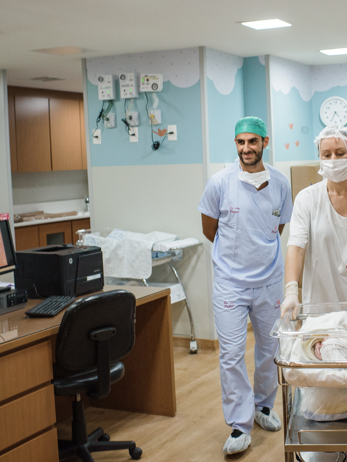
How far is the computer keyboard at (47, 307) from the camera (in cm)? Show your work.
Opposite edges: (25, 313), (75, 297)
Actual span: about 24.2 cm
Span in pixels = sqrt((75 - 25)^2 + (313 - 297)^2) = 52 px
Focal length: about 620 px
Distance from the camera = focal length * actual span / span in pixels = 620 * 24.2 / 52 = 288.5 cm
